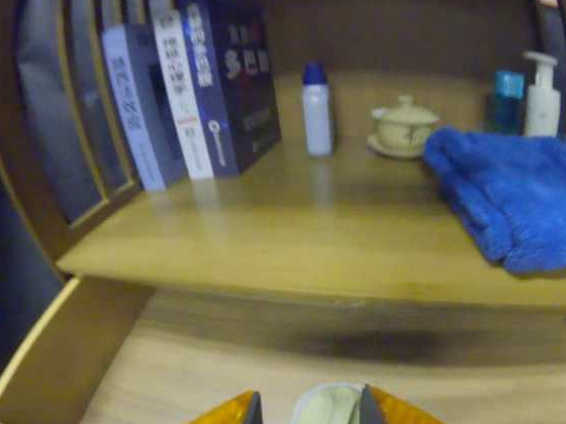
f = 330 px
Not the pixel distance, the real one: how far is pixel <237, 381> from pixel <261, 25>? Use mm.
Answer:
Estimated: 485 millimeters.
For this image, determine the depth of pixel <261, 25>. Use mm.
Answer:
390 millimeters or so.
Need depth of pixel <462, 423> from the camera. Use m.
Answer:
Pixel <462, 423> sits about 0.177 meters away.
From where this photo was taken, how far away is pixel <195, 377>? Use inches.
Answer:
Roughly 9.9 inches.
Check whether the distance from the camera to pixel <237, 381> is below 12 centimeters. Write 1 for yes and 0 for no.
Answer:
0
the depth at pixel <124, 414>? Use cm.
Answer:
Depth: 21.7 centimeters.
